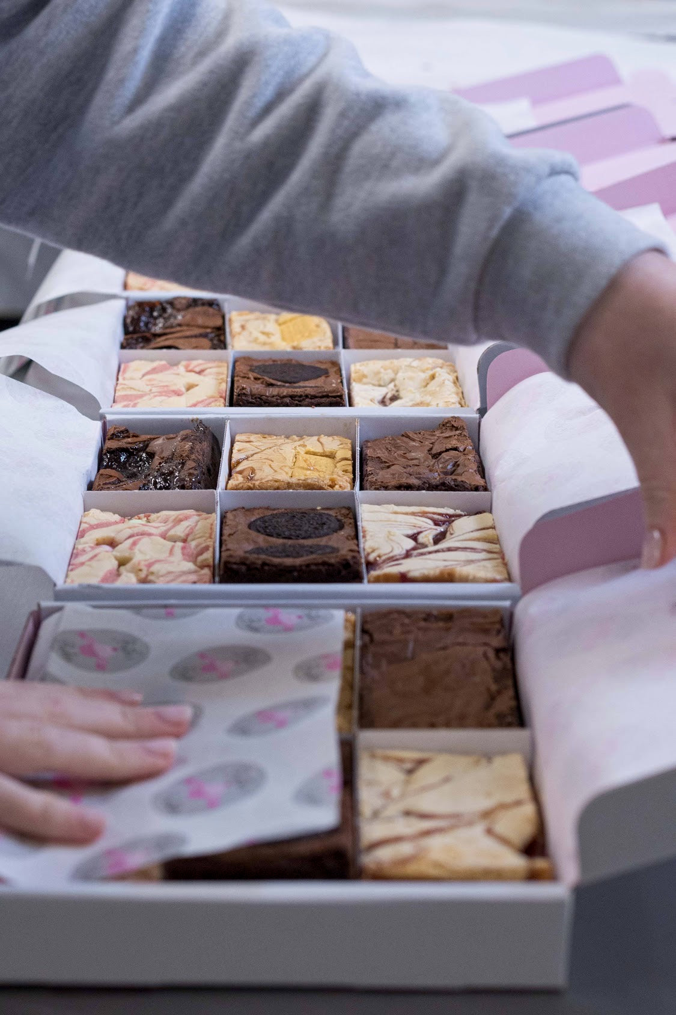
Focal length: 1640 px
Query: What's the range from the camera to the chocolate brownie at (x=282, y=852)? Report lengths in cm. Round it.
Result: 54 cm
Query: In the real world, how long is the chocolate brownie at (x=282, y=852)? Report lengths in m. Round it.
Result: 0.06 m
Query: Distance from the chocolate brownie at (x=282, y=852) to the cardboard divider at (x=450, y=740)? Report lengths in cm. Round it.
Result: 9 cm
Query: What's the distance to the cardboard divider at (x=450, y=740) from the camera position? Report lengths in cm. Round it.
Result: 60 cm
